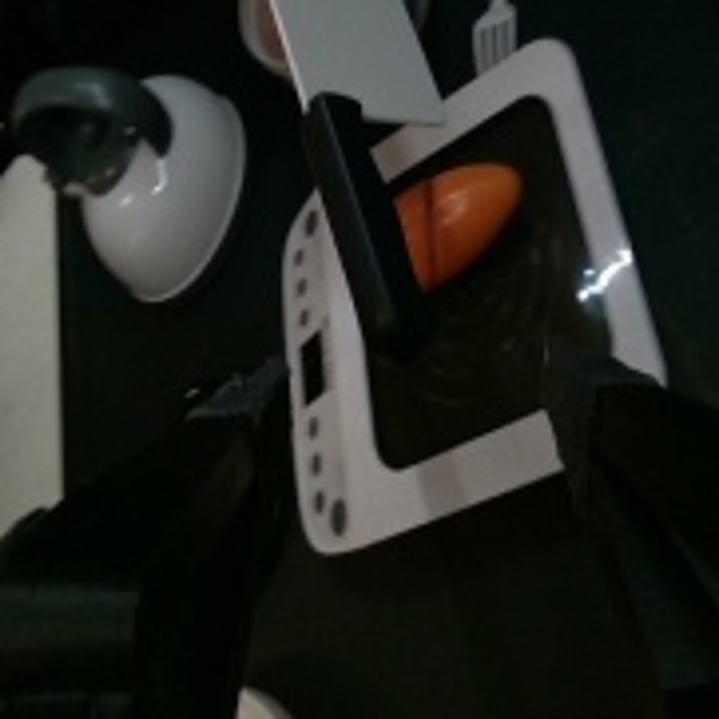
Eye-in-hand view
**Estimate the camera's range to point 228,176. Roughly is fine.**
14 inches

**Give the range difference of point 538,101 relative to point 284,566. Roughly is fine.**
-2 inches

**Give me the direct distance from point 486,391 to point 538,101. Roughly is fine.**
4 inches

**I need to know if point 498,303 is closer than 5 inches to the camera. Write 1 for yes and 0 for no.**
0

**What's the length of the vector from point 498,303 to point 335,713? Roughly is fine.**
6 inches

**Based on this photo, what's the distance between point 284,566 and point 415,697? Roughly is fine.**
4 inches

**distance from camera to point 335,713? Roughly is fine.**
12 inches

